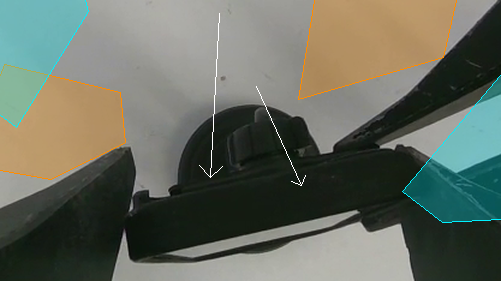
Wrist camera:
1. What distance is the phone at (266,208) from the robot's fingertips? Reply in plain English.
The phone at (266,208) sits 1.1 inches from the gripper's fingertips.
